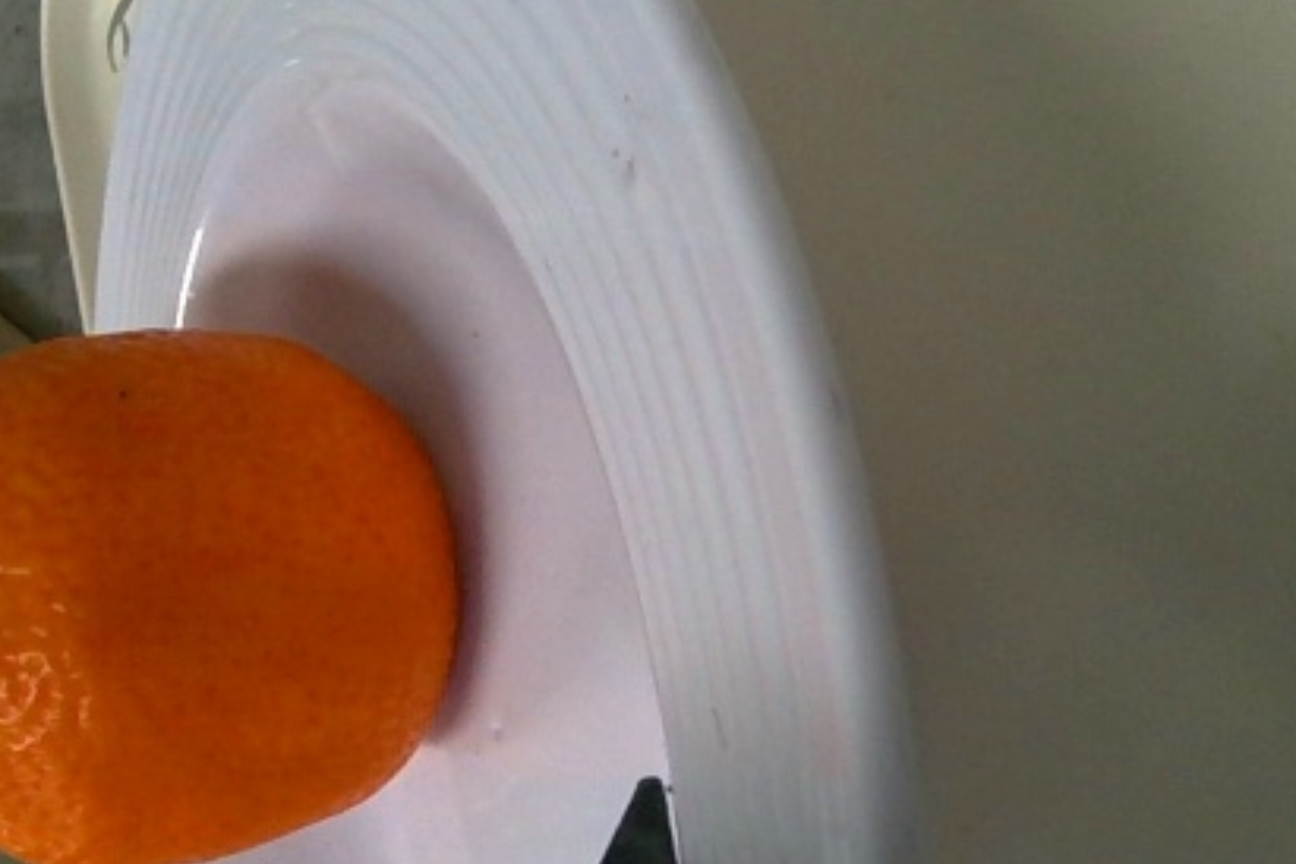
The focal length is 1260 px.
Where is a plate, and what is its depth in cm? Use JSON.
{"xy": [553, 291], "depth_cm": 8.6}
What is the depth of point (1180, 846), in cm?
10.0
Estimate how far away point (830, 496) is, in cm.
6.1
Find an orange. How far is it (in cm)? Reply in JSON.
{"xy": [165, 600], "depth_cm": 13.3}
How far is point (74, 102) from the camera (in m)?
0.287
